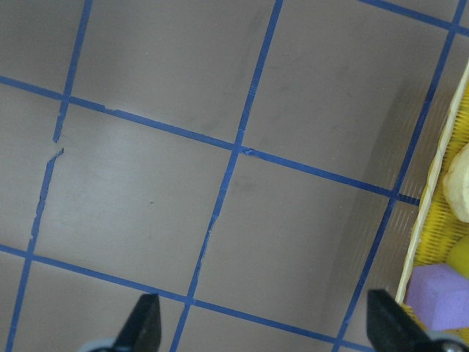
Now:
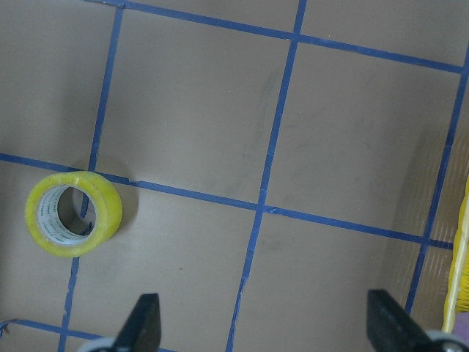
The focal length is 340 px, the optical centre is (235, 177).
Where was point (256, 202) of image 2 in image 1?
[232, 141]
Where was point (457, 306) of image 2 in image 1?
[416, 259]
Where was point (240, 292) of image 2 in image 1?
[209, 231]
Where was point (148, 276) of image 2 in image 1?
[118, 208]
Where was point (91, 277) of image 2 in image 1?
[60, 204]
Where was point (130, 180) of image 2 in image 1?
[106, 108]
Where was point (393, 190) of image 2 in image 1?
[369, 142]
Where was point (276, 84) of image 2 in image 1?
[263, 22]
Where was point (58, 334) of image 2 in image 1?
[23, 259]
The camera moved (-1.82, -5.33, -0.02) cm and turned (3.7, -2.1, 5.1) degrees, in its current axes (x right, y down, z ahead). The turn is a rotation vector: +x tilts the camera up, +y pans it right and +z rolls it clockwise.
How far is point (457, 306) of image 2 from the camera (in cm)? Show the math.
In image 1: (416, 259)
Lens distortion: small
Without the rotation = (416, 259) rotated by (-3.7, 2.1, -5.1) degrees = (443, 267)
Parallax in y = 267 - 306 = -39 px
Pixels from centre = 267 - 177 = 90 px
Depth = (focal length × move down - pixels from centre × move ahead) / parallax = (340 × (-5.33) - 90 × (-0.02)) / (-39) = (-1812.2 - (-1.8)) / (-39) = -1810.4 / (-39) = 46.4 cm
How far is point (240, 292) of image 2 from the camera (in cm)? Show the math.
In image 1: (209, 231)
Lens distortion: small
Without the rotation = (209, 231) rotated by (-3.7, 2.1, -5.1) degrees = (227, 255)
Parallax in y = 255 - 292 = -37 px
Pixels from centre = 255 - 177 = 78 px
Depth = (focal length × move down - pixels from centre × move ahead) / parallax = (340 × (-5.33) - 78 × (-0.02)) / (-37) = (-1812.2 - (-1.56)) / (-37) = -1810.64 / (-37) = 48.9 cm
